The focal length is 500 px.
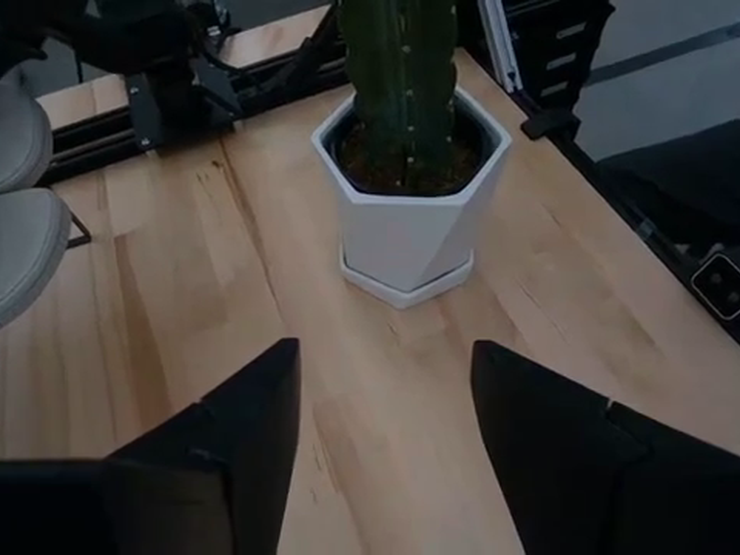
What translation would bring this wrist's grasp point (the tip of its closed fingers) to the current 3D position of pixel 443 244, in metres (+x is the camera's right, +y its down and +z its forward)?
(0.050, -0.044, 0.264)

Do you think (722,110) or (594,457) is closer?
(594,457)

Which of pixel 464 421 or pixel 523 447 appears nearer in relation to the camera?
pixel 523 447

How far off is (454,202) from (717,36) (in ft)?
6.842

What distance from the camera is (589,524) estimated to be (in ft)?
0.216

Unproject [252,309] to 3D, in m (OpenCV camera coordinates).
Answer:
(-0.111, 0.030, 0.459)

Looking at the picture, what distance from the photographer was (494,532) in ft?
1.143

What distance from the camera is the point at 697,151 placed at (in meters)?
0.747

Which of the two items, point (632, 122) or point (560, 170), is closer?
point (560, 170)

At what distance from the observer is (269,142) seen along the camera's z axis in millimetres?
584

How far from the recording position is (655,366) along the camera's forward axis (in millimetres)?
408

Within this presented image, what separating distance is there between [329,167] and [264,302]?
6.48 inches

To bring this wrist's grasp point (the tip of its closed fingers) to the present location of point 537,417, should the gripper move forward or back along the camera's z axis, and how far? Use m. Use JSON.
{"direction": "back", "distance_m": 0.032}

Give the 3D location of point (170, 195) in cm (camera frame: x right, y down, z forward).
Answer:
(-22.4, -9.2, 54.6)

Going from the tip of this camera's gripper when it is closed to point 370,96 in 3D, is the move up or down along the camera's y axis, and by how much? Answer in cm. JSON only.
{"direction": "up", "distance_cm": 13.8}

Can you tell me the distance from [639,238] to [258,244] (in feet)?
1.193

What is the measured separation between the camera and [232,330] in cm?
44.8

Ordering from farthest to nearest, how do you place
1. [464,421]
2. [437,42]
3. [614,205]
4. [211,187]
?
[211,187] → [614,205] → [464,421] → [437,42]

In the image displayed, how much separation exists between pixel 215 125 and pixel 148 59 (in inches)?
3.89

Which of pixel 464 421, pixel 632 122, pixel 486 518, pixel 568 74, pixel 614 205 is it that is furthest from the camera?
pixel 632 122

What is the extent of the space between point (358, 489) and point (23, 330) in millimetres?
355

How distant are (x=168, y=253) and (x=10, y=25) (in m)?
0.242

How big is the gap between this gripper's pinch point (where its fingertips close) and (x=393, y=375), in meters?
0.313

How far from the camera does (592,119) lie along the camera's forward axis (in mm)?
1652

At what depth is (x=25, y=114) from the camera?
33.9cm

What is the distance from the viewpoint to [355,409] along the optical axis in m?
0.402

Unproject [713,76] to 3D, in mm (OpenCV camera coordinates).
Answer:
(1142, -672, 1729)
